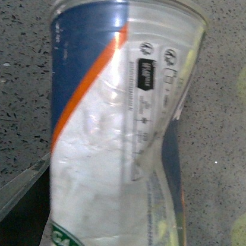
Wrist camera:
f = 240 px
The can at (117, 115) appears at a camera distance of 3in.
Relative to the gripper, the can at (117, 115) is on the left.
